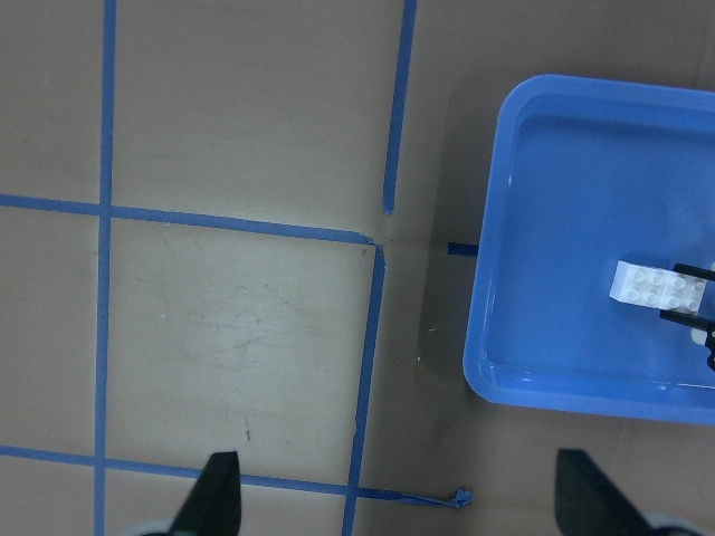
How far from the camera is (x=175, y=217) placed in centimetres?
44.7

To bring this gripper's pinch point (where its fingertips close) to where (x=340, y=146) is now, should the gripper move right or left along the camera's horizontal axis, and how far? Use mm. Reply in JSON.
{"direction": "left", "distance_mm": 30}

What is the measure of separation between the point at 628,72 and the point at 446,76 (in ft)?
0.483

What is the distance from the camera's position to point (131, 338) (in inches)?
18.43

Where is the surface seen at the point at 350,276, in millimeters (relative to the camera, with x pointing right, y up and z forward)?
(-11, -8, 453)

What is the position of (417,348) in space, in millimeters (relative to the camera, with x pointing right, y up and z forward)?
(49, -73, 463)

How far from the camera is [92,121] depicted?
435mm

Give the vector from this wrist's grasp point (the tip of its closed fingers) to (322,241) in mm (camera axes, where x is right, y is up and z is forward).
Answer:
(-47, 81, 288)

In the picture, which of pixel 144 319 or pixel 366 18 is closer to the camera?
pixel 366 18

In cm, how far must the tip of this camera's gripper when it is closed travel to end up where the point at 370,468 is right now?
35.0

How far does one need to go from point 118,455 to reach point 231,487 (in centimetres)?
42.2

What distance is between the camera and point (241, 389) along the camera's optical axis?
0.474 m

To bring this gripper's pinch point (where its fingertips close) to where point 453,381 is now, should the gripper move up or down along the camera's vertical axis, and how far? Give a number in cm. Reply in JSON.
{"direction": "down", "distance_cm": 4.5}

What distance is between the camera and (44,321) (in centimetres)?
46.7

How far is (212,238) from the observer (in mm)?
450

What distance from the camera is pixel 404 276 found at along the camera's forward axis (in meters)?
0.452

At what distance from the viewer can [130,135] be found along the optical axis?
43.6 centimetres

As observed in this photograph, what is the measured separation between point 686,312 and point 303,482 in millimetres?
371

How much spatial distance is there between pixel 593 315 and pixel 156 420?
40.8cm

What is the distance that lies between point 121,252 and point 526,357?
14.58 inches

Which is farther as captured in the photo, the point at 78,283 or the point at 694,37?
the point at 78,283

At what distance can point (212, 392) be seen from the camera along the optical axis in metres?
0.475

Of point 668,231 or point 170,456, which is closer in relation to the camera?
point 668,231

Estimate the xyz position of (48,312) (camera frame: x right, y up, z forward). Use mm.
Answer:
(-283, -41, 465)

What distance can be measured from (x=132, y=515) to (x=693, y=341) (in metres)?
0.546
